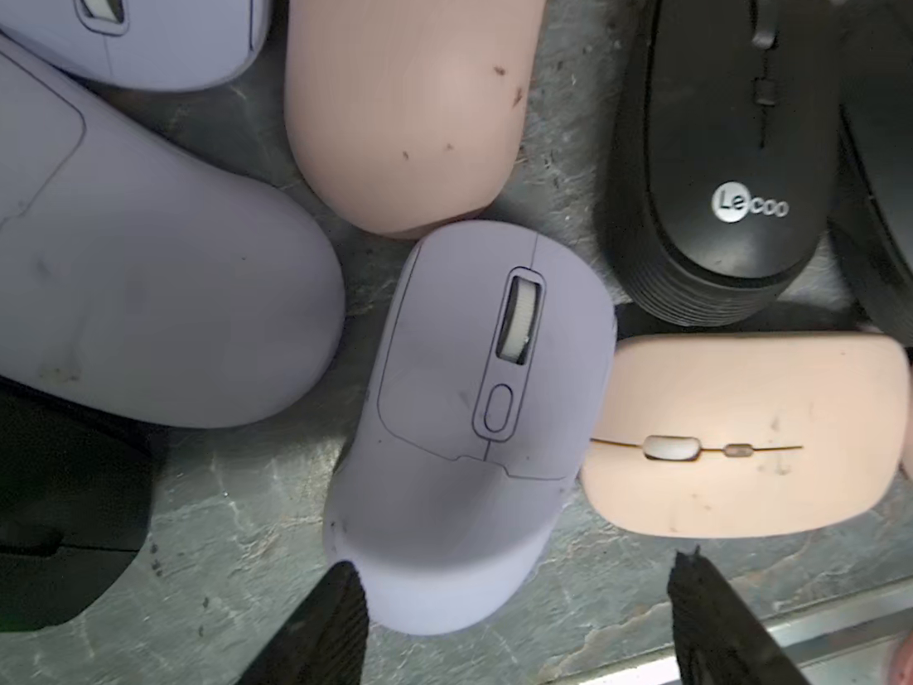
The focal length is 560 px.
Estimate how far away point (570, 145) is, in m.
0.16
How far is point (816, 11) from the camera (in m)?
0.15
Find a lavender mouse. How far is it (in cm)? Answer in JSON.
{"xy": [467, 432], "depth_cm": 12.6}
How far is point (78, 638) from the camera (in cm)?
15.1
